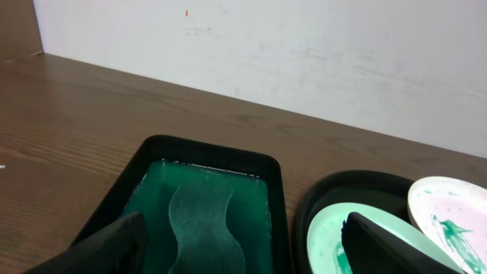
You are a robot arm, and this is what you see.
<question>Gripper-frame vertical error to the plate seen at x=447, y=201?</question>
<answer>18.9 cm down</answer>
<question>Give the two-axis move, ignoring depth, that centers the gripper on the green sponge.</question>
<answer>3.1 cm left, 12.4 cm down</answer>
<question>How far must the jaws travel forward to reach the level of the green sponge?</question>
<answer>8.6 cm</answer>
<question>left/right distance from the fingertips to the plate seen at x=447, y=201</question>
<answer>32.0 cm right</answer>
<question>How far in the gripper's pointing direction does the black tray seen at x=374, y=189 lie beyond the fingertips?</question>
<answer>25.6 cm</answer>
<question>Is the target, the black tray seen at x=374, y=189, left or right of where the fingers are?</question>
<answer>Right</answer>
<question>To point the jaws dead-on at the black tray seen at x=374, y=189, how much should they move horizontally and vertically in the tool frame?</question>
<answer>21.4 cm right, 18.3 cm down</answer>
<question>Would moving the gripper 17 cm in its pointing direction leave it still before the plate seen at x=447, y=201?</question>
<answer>Yes</answer>
